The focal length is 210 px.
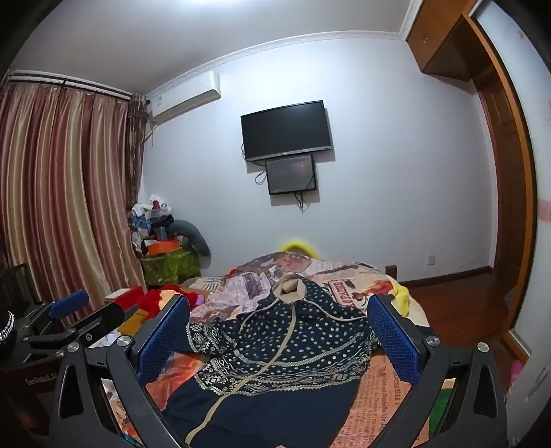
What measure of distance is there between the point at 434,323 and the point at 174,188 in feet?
8.638

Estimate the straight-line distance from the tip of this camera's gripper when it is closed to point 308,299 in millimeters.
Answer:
567

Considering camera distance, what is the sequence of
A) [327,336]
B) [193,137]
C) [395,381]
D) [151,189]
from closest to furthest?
[395,381]
[327,336]
[193,137]
[151,189]

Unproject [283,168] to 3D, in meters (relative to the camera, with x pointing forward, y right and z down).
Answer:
(1.664, 0.045, -0.519)

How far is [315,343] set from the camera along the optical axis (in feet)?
1.634

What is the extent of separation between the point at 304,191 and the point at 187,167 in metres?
1.201

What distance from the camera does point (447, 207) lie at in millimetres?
1446

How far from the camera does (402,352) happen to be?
0.074 metres

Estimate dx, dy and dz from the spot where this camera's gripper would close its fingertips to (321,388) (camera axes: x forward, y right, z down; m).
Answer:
(0.156, 0.075, 0.232)

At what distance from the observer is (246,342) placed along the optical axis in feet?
1.977

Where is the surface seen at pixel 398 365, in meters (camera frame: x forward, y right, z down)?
(0.075, 0.058, 0.064)

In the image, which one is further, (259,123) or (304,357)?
(259,123)

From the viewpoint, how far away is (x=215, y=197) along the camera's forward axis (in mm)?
1925

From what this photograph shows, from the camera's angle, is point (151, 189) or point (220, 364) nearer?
point (220, 364)

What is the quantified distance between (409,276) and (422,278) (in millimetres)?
153

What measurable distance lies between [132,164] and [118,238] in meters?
0.856

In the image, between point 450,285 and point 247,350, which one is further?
point 450,285

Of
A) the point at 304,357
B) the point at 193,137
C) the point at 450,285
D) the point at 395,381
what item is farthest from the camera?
the point at 193,137

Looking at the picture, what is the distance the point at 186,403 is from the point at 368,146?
188.5 cm

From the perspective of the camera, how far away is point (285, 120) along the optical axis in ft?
5.203

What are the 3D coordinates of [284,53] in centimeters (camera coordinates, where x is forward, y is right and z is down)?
(150.2, 7.0, -172.0)

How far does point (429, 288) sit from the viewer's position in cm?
154.0

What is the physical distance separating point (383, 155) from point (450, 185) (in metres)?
0.714

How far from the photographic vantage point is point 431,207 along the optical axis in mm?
1491

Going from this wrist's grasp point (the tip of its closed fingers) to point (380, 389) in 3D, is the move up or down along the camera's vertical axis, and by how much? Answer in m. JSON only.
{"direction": "down", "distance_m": 0.235}

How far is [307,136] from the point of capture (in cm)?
157.3

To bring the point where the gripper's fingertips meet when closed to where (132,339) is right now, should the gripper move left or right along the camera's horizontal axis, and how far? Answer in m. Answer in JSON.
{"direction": "left", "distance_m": 0.067}
